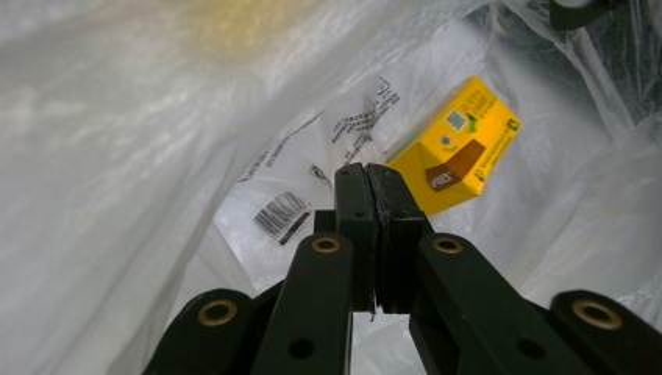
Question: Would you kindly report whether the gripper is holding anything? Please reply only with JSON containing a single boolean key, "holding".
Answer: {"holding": false}

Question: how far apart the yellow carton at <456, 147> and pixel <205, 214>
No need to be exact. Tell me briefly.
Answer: approx 0.16 m

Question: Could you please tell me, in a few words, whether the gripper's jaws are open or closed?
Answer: Closed, or nearly so

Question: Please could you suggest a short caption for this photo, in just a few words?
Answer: Gripper above a yellow carton on clear plastic

